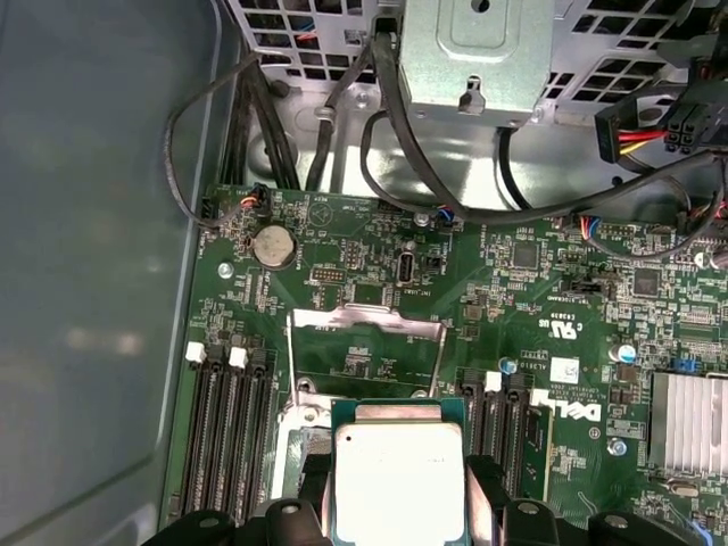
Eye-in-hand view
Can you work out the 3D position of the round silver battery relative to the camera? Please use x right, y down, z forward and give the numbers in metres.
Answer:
(-0.044, -0.017, 0.219)
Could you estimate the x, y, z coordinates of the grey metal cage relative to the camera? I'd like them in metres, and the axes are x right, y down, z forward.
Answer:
(0.036, -0.071, 0.144)
